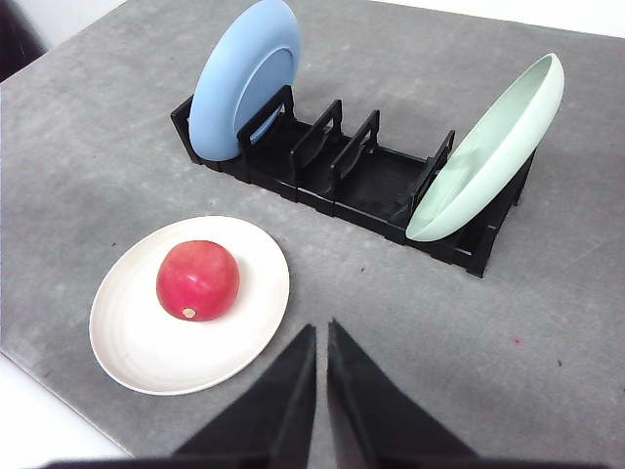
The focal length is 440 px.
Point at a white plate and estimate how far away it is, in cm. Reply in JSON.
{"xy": [152, 352], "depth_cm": 43.2}
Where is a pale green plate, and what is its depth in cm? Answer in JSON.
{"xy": [528, 117], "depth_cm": 32.8}
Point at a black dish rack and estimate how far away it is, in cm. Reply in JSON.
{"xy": [363, 183], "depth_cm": 53.8}
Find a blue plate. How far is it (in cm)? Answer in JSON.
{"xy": [252, 63], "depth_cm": 45.7}
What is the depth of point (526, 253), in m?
0.46
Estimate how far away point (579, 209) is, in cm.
48.4
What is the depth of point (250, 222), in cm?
53.0
